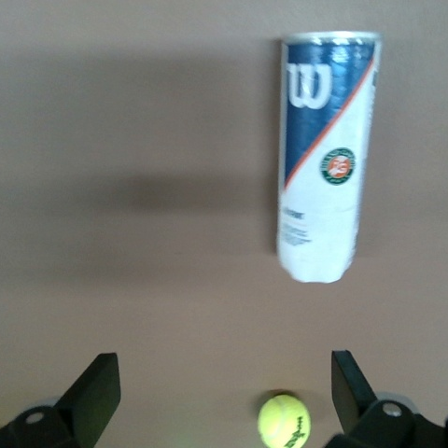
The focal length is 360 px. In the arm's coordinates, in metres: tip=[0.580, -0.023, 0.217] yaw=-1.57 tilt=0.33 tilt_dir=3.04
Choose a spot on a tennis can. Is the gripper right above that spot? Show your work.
Tennis can: pixel (327, 158)
Spot straight below the gripper: (243, 188)
Gap right in the image: about 0.068 m
Gap up in the image: about 0.050 m
Image right, in the arm's axes = (cos(yaw), sin(yaw)) = (cos(-1.57), sin(-1.57)) = (0.001, -1.000)
Image up, in the arm's axes = (-sin(yaw), cos(yaw)) = (1.000, 0.001)
Move = gap right * image right + gap up * image up = 0.068 * (0.001, -1.000) + 0.050 * (1.000, 0.001) = (0.050, -0.068) m
Goal = tip + move = (0.580, -0.023) + (0.050, -0.068) = (0.630, -0.091) m
Length of the move = sqrt(0.050^2 + (-0.068)^2) = 0.084 m
Lined up (within 0.02 m)? 0.084 >= 0.02, so no
